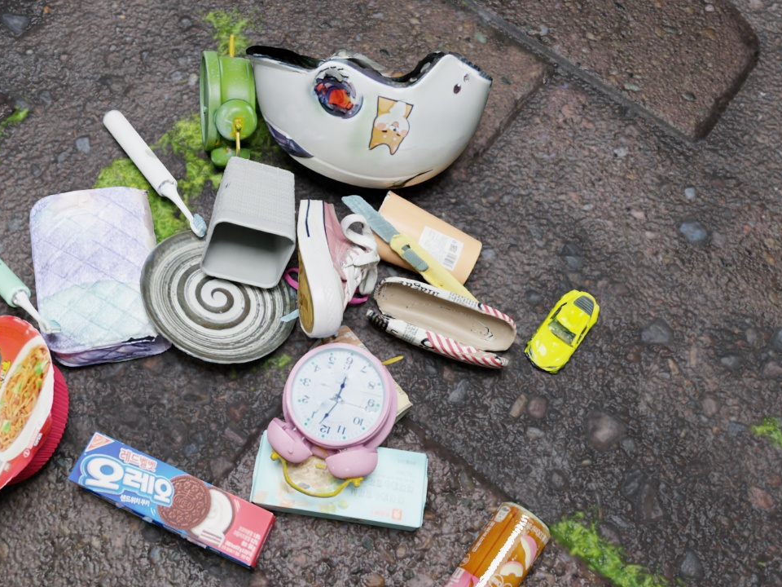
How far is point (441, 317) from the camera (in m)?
0.79
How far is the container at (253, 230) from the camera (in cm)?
83.8
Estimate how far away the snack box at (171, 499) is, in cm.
76.0
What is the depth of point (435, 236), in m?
0.82
